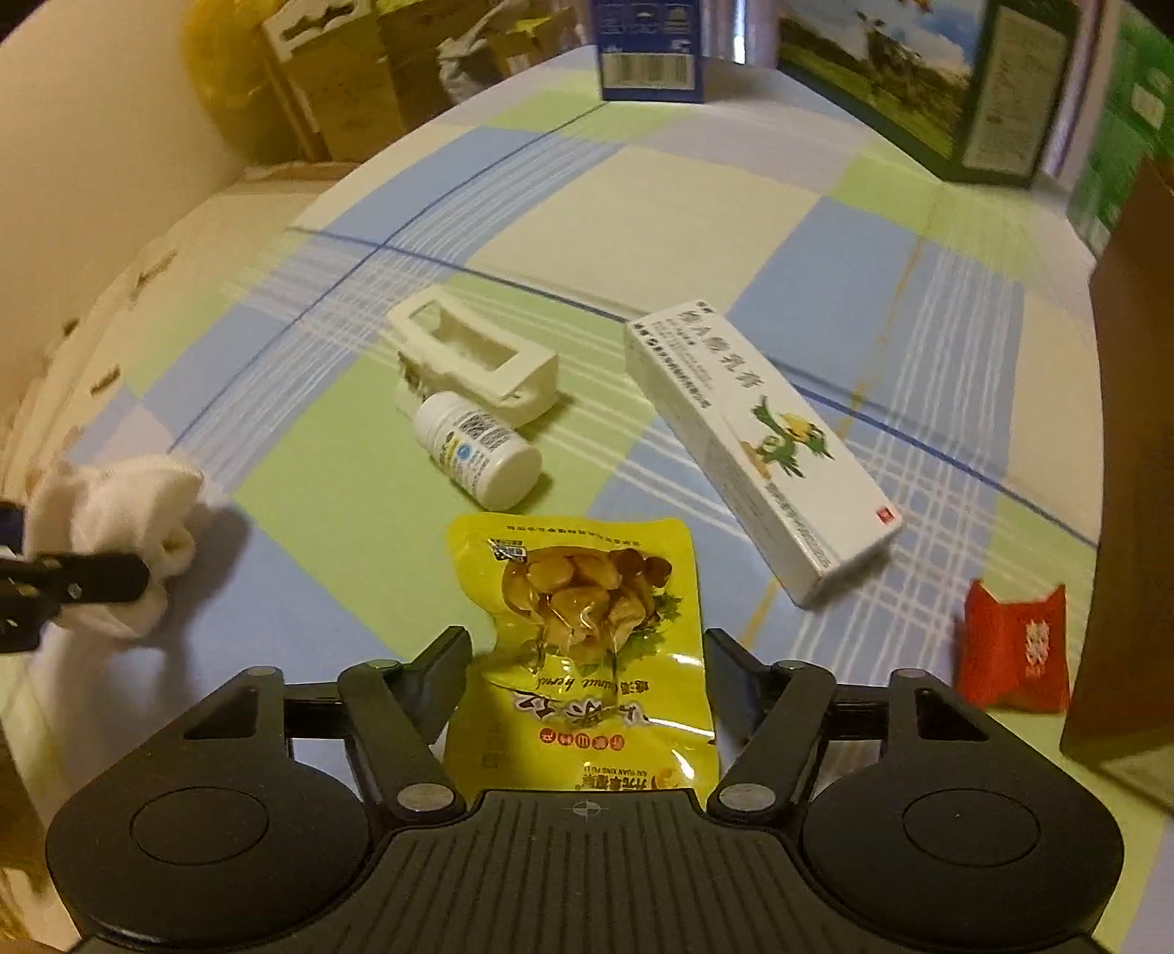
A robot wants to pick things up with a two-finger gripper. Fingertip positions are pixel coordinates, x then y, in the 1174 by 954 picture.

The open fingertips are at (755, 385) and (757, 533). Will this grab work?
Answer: No

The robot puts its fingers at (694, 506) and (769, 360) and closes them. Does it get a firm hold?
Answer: Yes

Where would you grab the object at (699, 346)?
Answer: [[660, 481], [825, 409]]

